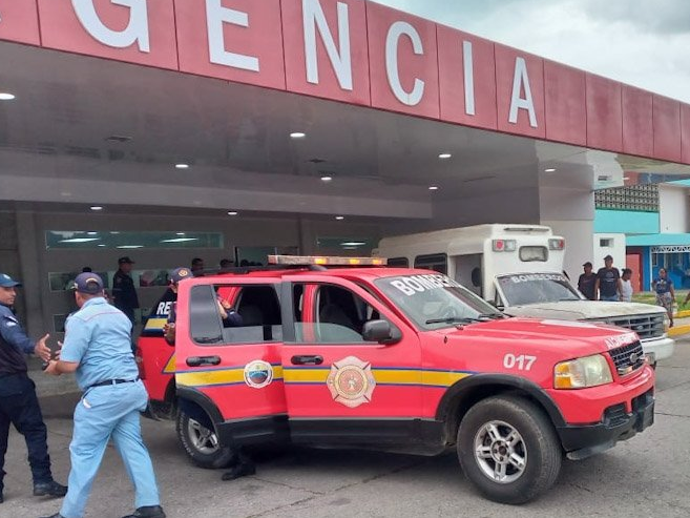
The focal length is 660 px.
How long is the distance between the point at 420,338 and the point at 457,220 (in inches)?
524

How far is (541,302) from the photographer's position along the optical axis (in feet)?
31.3

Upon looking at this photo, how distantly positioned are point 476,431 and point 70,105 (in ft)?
19.4

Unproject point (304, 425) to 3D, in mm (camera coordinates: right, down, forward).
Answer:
(-342, 1384, 5492)

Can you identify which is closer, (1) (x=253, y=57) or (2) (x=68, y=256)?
(1) (x=253, y=57)

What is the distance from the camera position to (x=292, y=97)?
24.7ft

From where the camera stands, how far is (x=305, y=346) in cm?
553

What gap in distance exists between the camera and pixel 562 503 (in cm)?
478

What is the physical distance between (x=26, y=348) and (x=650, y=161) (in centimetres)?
1148

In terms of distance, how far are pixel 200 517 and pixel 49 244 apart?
10402 millimetres

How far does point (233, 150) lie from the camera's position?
1100 cm

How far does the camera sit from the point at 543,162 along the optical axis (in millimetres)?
12722

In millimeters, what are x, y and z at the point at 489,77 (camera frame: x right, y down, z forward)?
(1970, -2469, 8947)

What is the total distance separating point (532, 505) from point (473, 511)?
1.44ft

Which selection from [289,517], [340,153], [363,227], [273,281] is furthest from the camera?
[363,227]

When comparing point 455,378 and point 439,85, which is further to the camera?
point 439,85

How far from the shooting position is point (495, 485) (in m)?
4.81

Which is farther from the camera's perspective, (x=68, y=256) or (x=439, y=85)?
(x=68, y=256)

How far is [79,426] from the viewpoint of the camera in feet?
15.1

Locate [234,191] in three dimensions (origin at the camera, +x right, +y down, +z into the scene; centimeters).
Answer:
(-228, -139, 1362)

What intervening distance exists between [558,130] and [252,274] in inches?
235

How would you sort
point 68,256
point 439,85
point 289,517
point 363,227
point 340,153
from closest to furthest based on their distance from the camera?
1. point 289,517
2. point 439,85
3. point 340,153
4. point 68,256
5. point 363,227

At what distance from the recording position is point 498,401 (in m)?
4.83
